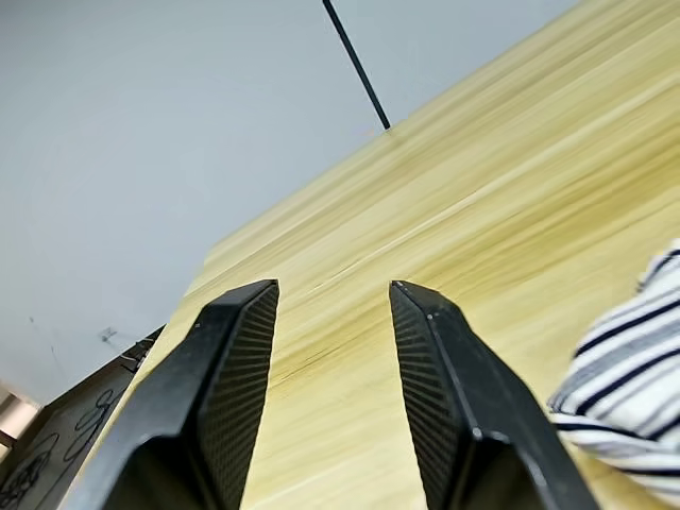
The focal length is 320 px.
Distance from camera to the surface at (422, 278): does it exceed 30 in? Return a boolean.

false

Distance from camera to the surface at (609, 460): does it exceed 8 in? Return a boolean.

false

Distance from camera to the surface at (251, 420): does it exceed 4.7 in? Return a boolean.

false

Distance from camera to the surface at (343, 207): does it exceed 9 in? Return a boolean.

true

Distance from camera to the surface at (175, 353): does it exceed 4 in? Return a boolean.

false

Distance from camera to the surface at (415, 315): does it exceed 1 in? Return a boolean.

true

